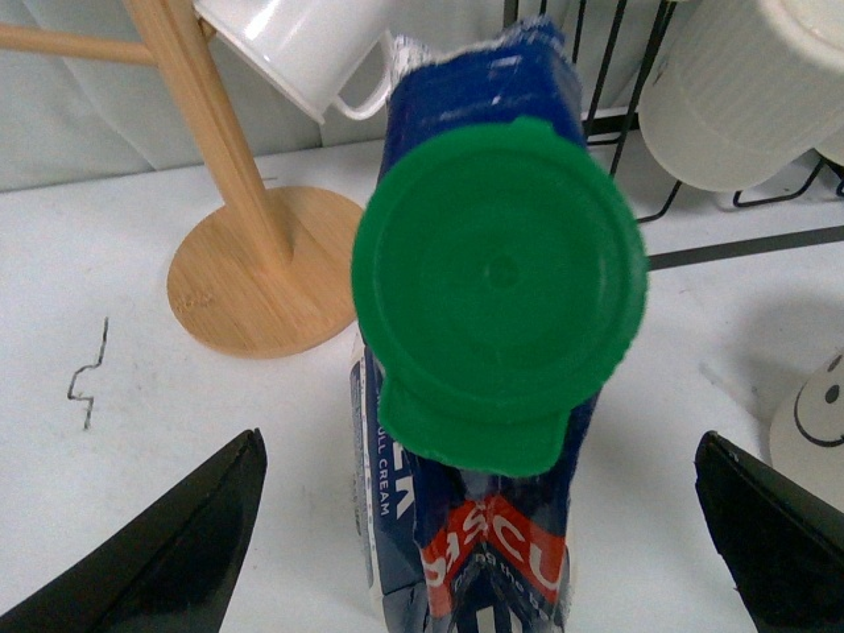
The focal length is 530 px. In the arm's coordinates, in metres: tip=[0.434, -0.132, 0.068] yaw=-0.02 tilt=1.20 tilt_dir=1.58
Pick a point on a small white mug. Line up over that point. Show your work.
Small white mug: at (306, 45)
Spot straight below the gripper: (467, 435)
Error right in the picture ≈ -0.055 m
Error up in the picture ≈ 0.162 m
Picture right, in the arm's axes = (cos(yaw), sin(yaw)) = (cos(-0.02), sin(-0.02)) = (1.000, -0.020)
Picture up, in the arm's axes = (-sin(yaw), cos(yaw)) = (0.020, 1.000)
Move = error right × picture right + error up × picture up = -0.055 × (1.000, -0.020) + 0.162 × (0.020, 1.000) = (-0.052, 0.163) m
New position = tip + move = (0.434, -0.132) + (-0.052, 0.163) = (0.382, 0.031) m
Length of the move = √((-0.052)² + 0.163²) = 0.171 m
Lined up before the move (within 0.02 m)? 0.171 ≥ 0.02, so no
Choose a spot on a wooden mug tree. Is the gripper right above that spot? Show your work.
Wooden mug tree: at (259, 273)
Spot straight below the gripper: (467, 435)
Error right in the picture ≈ -0.108 m
Error up in the picture ≈ 0.162 m
Picture right, in the arm's axes = (cos(yaw), sin(yaw)) = (cos(-0.02), sin(-0.02)) = (1.000, -0.020)
Picture up, in the arm's axes = (-sin(yaw), cos(yaw)) = (0.020, 1.000)
Move = error right × picture right + error up × picture up = -0.108 × (1.000, -0.020) + 0.162 × (0.020, 1.000) = (-0.105, 0.164) m
New position = tip + move = (0.434, -0.132) + (-0.105, 0.164) = (0.329, 0.032) m
Length of the move = √((-0.105)² + 0.164²) = 0.195 m
Lined up (within 0.02 m)? 0.195 ≥ 0.02, so no
